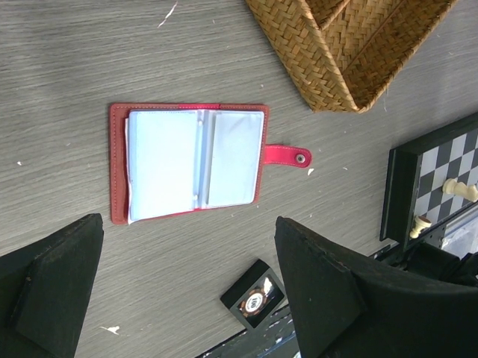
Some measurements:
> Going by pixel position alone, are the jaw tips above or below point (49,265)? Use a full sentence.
In the picture, the jaw tips are above point (49,265).
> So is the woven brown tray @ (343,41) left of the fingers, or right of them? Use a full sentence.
Relative to my fingers, the woven brown tray is on my right.
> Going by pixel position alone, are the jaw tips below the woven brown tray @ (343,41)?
Yes.
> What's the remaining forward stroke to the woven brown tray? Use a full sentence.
The forward distance from the fingertips along the approach axis to the woven brown tray is 0.255 m.
